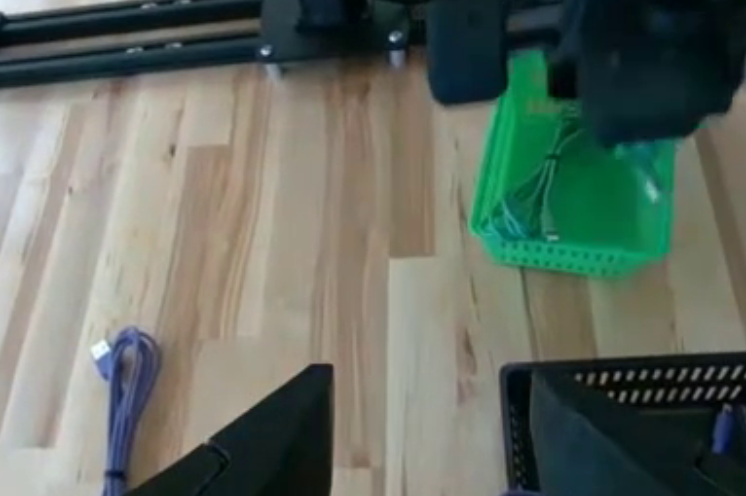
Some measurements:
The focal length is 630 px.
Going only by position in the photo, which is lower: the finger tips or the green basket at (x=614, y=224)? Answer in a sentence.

The finger tips are lower in the photo.

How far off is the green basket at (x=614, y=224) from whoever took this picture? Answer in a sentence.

The green basket at (x=614, y=224) sits about 396mm away.

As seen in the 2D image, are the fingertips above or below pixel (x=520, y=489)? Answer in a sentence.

In the 2D image, the fingertips are above pixel (x=520, y=489).

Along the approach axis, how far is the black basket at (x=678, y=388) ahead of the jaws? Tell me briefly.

Roughly 223mm.

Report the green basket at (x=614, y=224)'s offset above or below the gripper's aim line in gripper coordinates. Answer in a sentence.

You'd move 37mm down.

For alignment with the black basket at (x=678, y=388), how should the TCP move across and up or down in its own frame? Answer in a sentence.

Shift 161mm right and 115mm down.

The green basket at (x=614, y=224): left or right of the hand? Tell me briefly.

Right!

